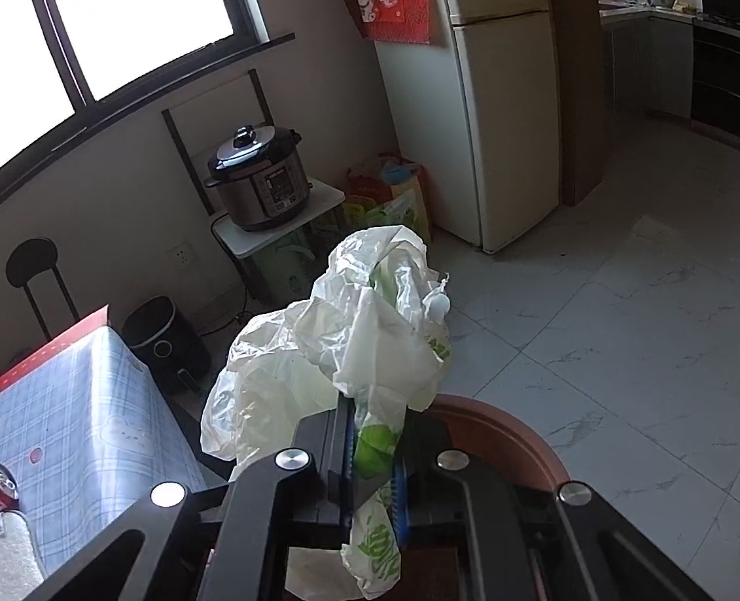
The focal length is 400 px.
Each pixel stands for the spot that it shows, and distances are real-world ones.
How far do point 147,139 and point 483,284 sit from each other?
4.183ft

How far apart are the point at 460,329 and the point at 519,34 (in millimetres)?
995

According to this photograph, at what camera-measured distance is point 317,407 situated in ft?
0.35

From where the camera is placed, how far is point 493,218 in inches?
53.78

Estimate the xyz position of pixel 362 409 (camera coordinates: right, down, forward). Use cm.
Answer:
(-0.2, 2.7, 9.9)

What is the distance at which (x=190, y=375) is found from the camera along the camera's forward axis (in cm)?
129.8

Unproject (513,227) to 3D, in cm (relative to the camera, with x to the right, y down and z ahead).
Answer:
(54.9, -27.6, 146.0)

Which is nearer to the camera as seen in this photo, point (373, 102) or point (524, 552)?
point (524, 552)

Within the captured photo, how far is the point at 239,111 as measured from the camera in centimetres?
126.7

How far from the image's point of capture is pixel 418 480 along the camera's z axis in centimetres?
7.7

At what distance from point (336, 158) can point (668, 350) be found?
56.20 inches

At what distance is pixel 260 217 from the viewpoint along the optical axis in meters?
1.12

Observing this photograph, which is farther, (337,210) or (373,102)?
(373,102)

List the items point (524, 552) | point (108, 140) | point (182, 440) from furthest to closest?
1. point (108, 140)
2. point (182, 440)
3. point (524, 552)

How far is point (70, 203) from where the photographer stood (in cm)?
104.6

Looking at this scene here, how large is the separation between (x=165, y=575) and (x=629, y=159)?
2.41m

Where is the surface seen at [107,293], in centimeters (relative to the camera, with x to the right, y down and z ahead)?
(-98.2, -1.2, 128.3)

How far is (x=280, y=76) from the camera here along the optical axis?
127.8cm

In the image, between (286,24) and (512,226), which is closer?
(286,24)

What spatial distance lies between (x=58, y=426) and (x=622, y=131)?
2.82 metres

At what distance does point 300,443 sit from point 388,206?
1.36m

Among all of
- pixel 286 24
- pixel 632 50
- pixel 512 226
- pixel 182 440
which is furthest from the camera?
pixel 632 50

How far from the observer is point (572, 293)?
1267 mm
